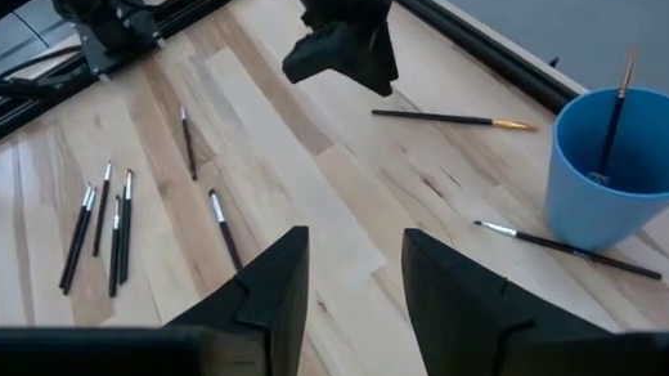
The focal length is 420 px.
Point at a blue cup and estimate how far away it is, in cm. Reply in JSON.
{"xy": [628, 178], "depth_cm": 32.2}
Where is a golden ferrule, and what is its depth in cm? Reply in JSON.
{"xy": [502, 124], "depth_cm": 43.0}
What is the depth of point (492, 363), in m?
0.061
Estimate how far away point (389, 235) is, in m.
0.401
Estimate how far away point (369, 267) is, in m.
0.389
